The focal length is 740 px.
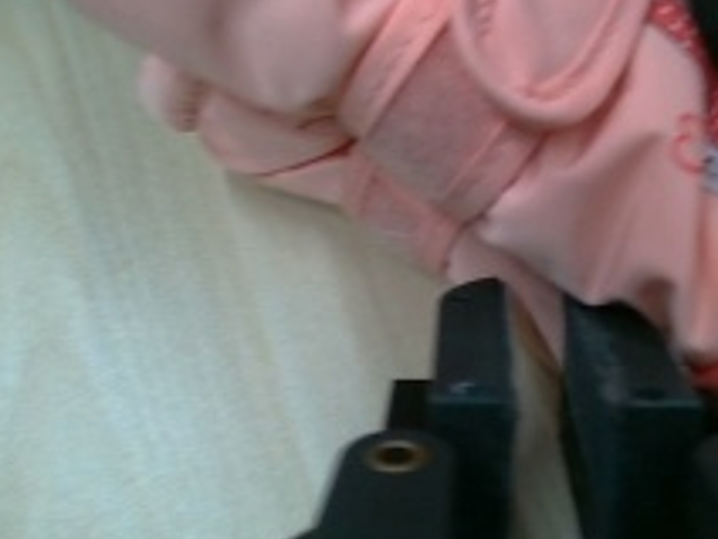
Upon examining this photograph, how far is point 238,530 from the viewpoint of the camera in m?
0.118

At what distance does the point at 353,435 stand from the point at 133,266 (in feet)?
0.178

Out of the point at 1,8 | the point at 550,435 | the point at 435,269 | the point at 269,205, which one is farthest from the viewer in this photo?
the point at 1,8

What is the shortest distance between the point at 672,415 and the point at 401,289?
2.85 inches

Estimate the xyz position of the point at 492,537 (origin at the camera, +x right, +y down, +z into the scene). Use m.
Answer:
(0.013, 0.027, 0.072)

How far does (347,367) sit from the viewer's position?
0.128m

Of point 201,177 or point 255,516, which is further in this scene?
point 201,177

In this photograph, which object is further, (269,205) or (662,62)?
(269,205)

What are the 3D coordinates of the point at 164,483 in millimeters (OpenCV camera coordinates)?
(-31, 35, 123)

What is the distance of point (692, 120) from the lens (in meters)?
0.078

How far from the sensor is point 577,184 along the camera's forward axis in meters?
0.080

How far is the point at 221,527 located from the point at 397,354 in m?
0.039

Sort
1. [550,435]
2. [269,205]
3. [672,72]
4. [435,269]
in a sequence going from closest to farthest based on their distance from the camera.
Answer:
[672,72]
[550,435]
[435,269]
[269,205]

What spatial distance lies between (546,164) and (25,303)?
104mm

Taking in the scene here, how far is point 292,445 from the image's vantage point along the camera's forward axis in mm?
123

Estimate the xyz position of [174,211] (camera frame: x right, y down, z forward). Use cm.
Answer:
(-3.5, -1.1, 14.9)

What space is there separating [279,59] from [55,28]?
11.1cm

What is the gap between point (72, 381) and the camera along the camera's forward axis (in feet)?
0.442

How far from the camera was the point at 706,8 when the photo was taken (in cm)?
7.9

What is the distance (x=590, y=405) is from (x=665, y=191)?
0.082ft

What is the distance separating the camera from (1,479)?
0.128 m

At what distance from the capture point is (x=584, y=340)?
0.262ft

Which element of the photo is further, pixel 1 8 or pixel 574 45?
pixel 1 8
